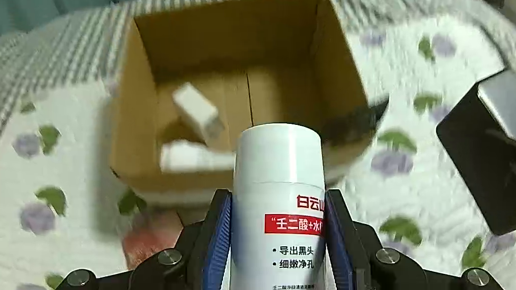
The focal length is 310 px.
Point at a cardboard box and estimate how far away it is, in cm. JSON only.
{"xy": [273, 58], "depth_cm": 40.2}
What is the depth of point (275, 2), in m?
0.33
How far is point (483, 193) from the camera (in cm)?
10.5
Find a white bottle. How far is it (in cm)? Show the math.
Pixel: (278, 180)
Endpoints: (231, 228), (323, 228)
Size in pixels = 323 - 231 = 92 px
True size ≈ 2.9 cm
Distance from the camera = focal length · true size / size in pixels = 310 · 2.9 / 92 = 9.8 cm
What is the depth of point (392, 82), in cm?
40.0
